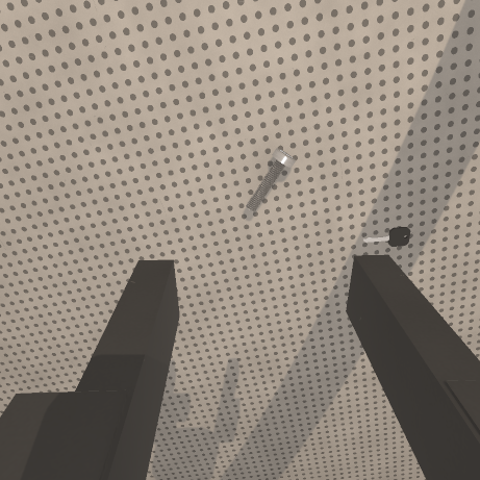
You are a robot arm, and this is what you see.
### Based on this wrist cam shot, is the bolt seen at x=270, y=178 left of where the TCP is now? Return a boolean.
false

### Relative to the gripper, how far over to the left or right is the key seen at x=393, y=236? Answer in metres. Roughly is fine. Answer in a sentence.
To line the gripper up with the key seen at x=393, y=236, it needs to move 0.17 m right.

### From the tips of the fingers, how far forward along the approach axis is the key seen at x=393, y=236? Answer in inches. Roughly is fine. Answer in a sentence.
Depth-wise, along the approach, the key seen at x=393, y=236 lies in front of the fingers by 10 in.

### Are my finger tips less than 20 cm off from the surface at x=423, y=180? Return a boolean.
false

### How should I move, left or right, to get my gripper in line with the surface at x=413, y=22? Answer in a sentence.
To center on the surface at x=413, y=22, the arm must translate right.

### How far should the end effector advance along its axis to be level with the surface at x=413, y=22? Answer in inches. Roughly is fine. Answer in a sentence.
Depth-wise, along the approach, the surface at x=413, y=22 lies in front of the fingers by 10 in.

